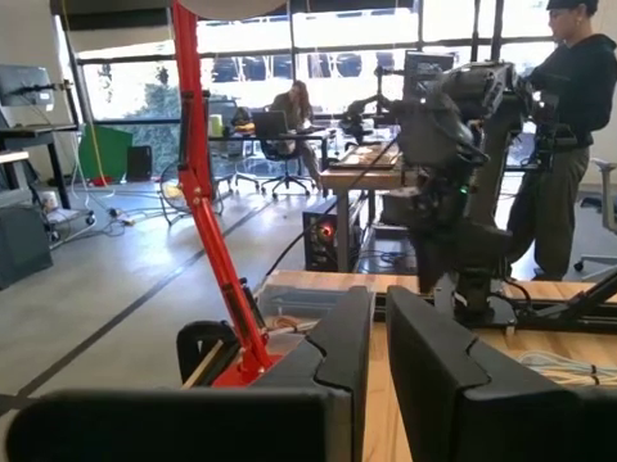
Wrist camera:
Input: Report the depth value at the surface at column 442, row 127. Tell me briefly.
Output: Along the camera's viewing axis, the surface at column 442, row 127 is 0.44 m out.
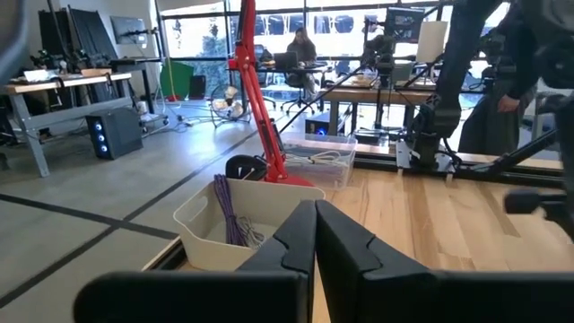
Input: Report the depth value at the surface at column 97, row 48. Tell me briefly.
Output: Along the camera's viewing axis, the surface at column 97, row 48 is 3.41 m out.
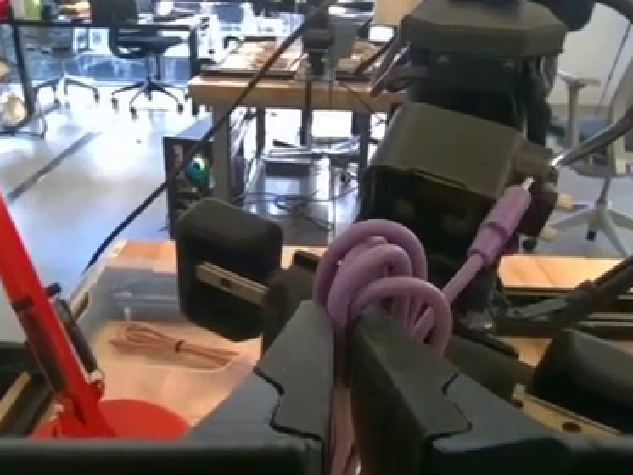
Input: Report the depth value at the surface at column 117, row 21. Tell me briefly.
Output: Along the camera's viewing axis, the surface at column 117, row 21 is 3.43 m out.
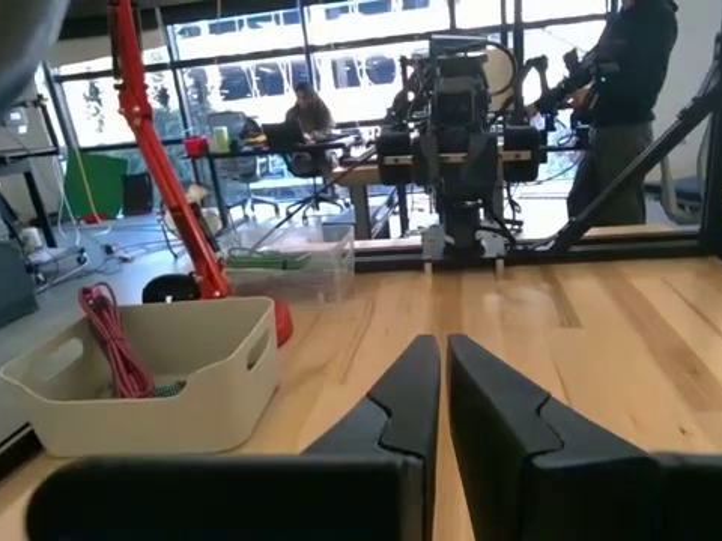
Input: Report the depth value at the surface at column 566, row 274. Tell me briefly.
Output: Along the camera's viewing axis, the surface at column 566, row 274 is 0.67 m out.
